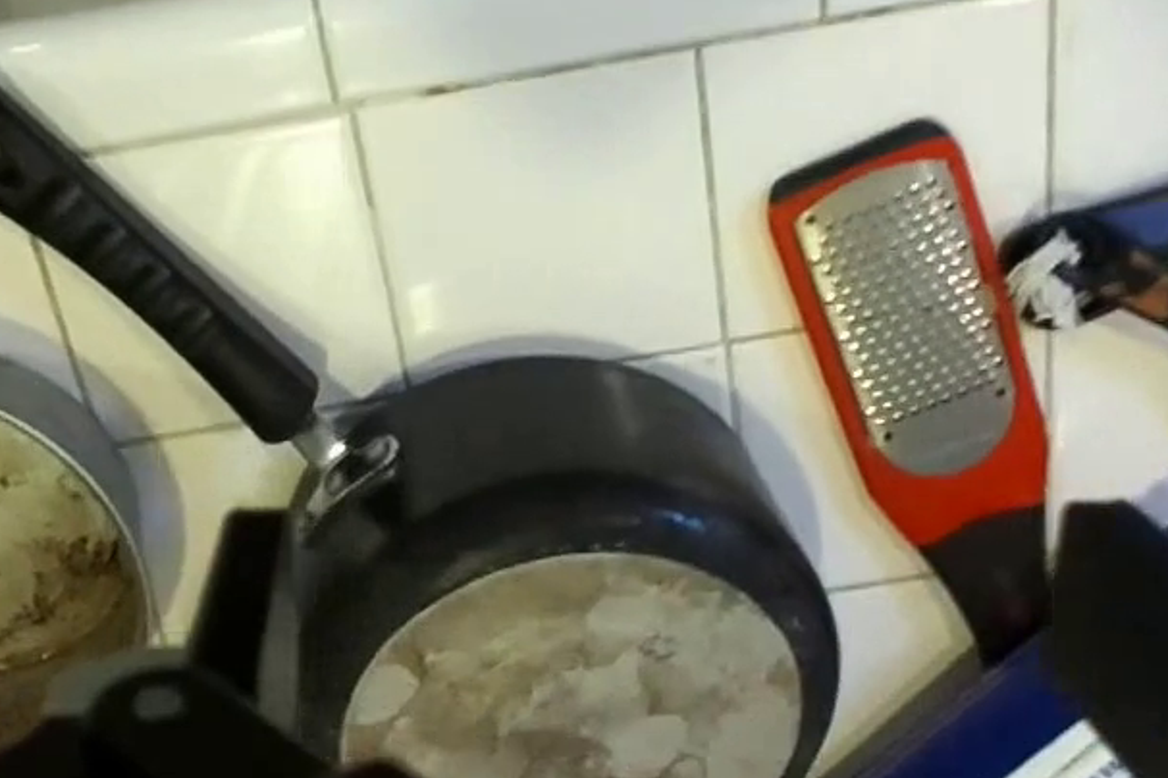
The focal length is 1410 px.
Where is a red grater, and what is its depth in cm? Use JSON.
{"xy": [874, 214], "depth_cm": 46.2}
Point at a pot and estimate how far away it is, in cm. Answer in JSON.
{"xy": [548, 615], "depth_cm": 41.6}
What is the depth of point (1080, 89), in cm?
45.4
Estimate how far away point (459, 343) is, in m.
0.489
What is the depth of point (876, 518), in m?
0.520
